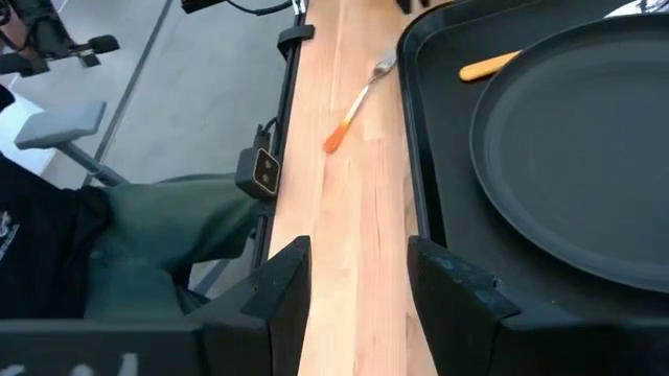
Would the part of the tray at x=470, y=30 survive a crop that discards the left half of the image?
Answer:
yes
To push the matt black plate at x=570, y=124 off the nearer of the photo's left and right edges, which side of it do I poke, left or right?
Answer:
left
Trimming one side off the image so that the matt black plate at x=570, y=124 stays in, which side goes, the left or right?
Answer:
left
